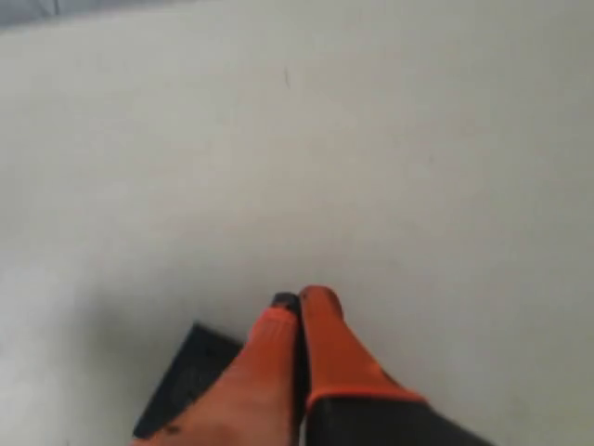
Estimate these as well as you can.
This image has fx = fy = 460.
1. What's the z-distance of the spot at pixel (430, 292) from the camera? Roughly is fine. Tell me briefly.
The spot at pixel (430, 292) is at a depth of 33 cm.
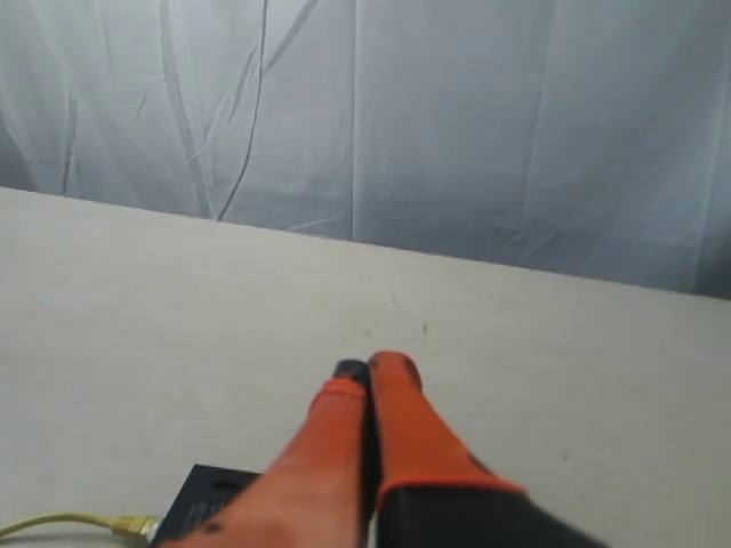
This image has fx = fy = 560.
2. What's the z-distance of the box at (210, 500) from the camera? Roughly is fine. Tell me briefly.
The box at (210, 500) is at a depth of 34 cm.
